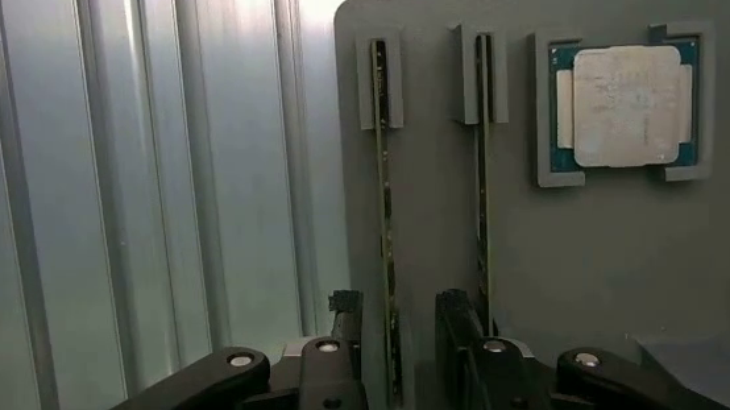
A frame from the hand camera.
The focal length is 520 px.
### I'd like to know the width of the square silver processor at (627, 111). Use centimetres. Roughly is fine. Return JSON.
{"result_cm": 4}

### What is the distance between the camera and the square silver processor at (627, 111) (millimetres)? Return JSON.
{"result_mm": 188}

